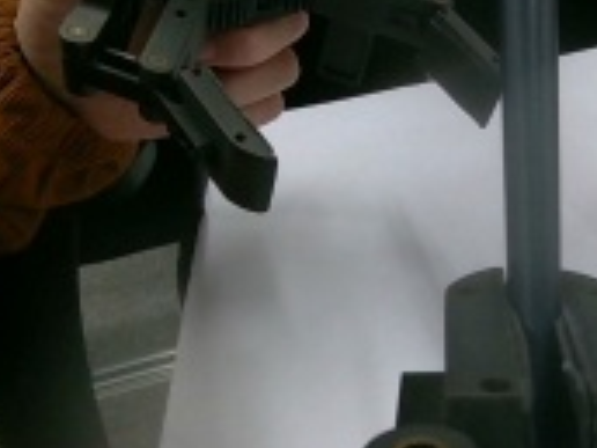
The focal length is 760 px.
How far is the spot at column 577, row 418 from the handle located at column 532, row 133 (mm)? Answer in JSON.

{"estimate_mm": 35}

Report the depth value at the handle located at column 532, row 133. (Unit: mm) Answer in JSON.

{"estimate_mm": 90}

Depth of the spot at column 577, row 418 from the viewer (mm)? Answer in JSON.

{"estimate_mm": 75}

